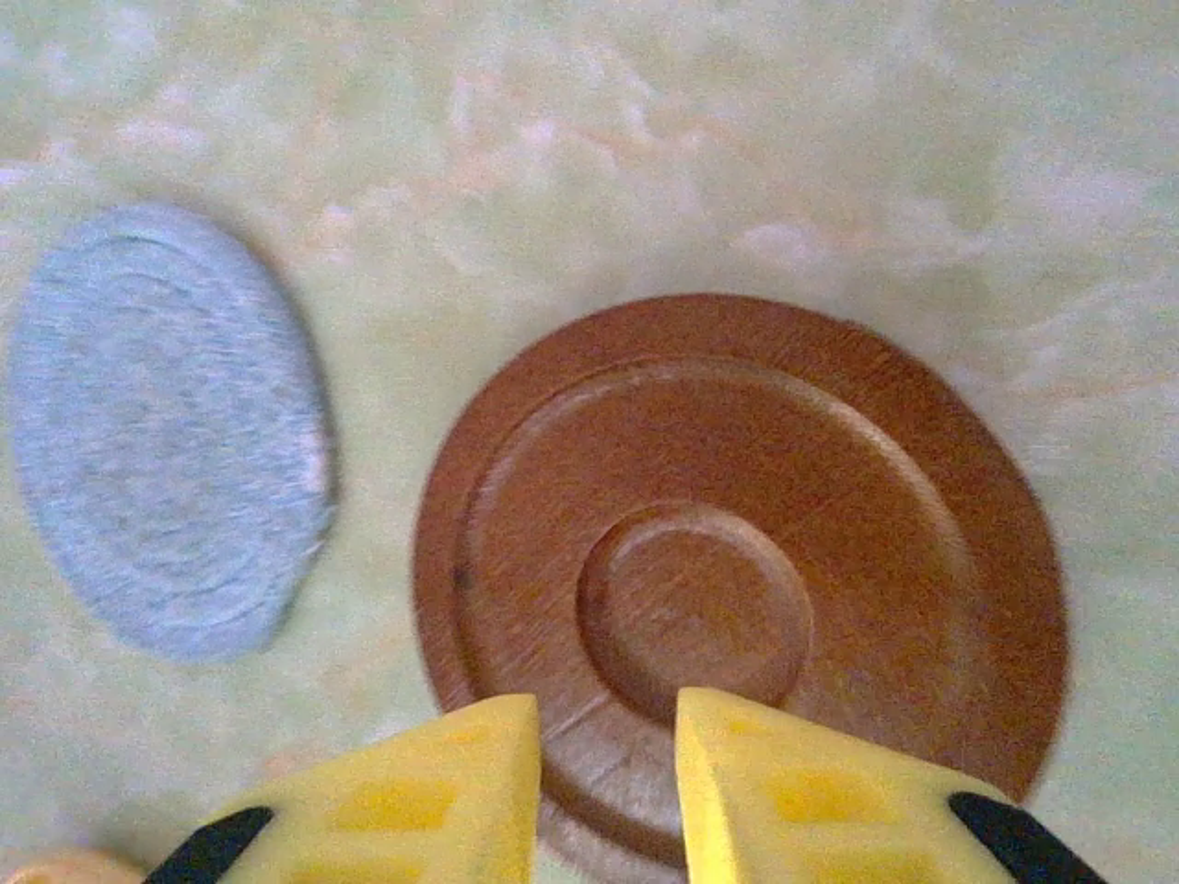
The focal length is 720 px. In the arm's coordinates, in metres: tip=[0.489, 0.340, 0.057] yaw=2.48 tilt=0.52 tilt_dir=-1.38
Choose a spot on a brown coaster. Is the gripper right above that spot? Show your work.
Brown coaster: pixel (737, 590)
Where the gripper would land: (684, 635)
Offset right in the image ~ 0.009 m
Offset up in the image ~ 0.010 m
Image right, in the arm's axes = (cos(yaw), sin(yaw)) = (cos(2.48), sin(2.48)) = (-0.789, 0.614)
Image up, in the arm's axes = (-sin(yaw), cos(yaw)) = (-0.614, -0.789)
Move = offset right * image right + offset up * image up = 0.009 * (-0.789, 0.614) + 0.010 * (-0.614, -0.789) = (-0.013, -0.002) m
New position = tip + move = (0.489, 0.340) + (-0.013, -0.002) = (0.476, 0.338) m
Length of the move = sqrt((-0.013)**2 + (-0.002)**2) = 0.013 m
Lined up (within 0.02 m)? 0.013 < 0.02, so yes
